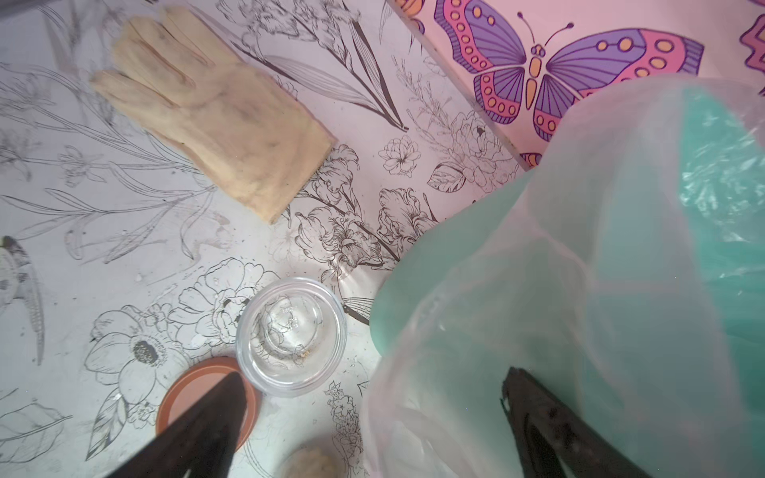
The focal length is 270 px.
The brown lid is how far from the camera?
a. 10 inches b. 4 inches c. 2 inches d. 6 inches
a
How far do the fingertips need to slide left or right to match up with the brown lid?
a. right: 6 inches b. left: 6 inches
b
